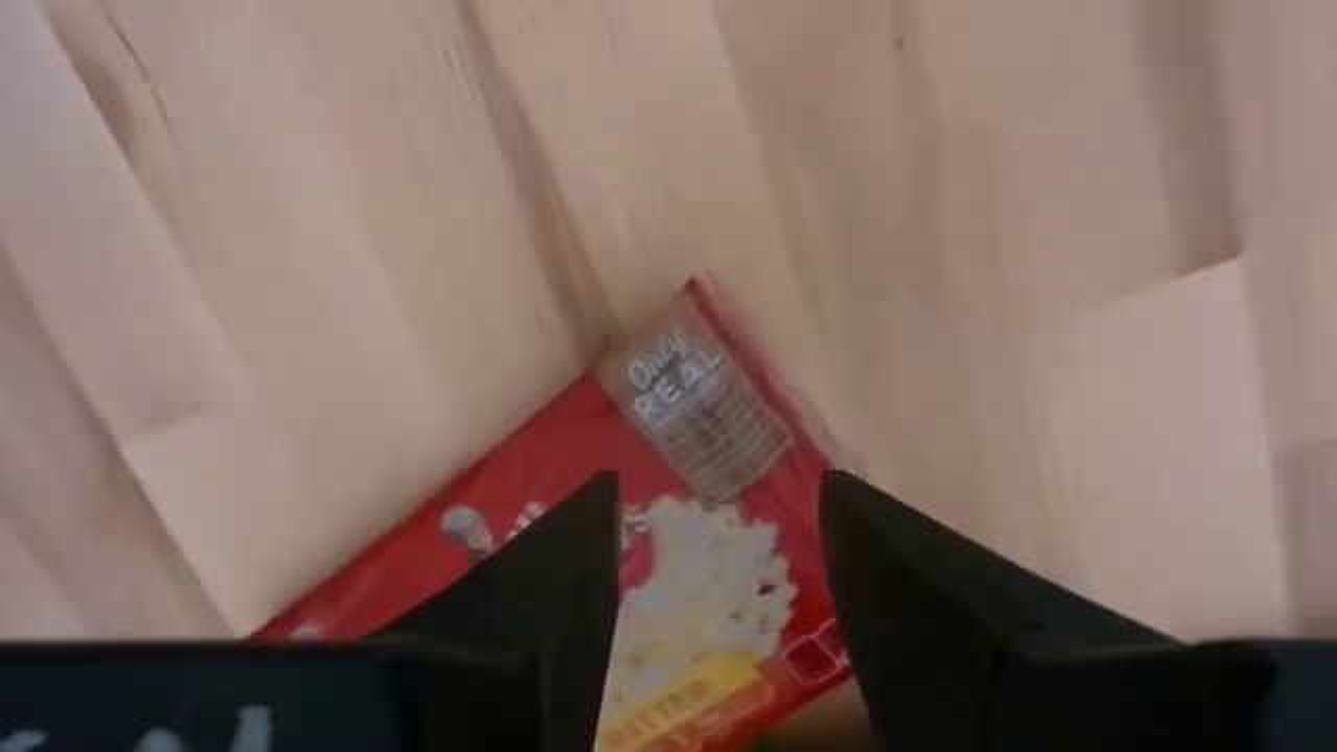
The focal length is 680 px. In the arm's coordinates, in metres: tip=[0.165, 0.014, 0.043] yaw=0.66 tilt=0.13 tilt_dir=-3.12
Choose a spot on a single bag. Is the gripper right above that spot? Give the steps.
Single bag: at (669, 521)
Where the gripper would land: (730, 406)
Gap right in the image ≈ -0.013 m
Gap up in the image ≈ -0.025 m
Image right, in the arm's axes = (cos(yaw), sin(yaw)) = (cos(0.66), sin(0.66)) = (0.790, 0.613)
Image up, in the arm's axes = (-sin(yaw), cos(yaw)) = (-0.613, 0.790)
Move = gap right · image right + gap up · image up = -0.013 · (0.790, 0.613) + (-0.025) · (-0.613, 0.790) = (0.005, -0.028) m
Target = tip + move = (0.165, 0.014) + (0.005, -0.028) = (0.170, -0.014) m
Distance to move = √(0.005² + (-0.028)²) = 0.028 m
Lined up (within 0.02 m)? 0.028 ≥ 0.02, so no
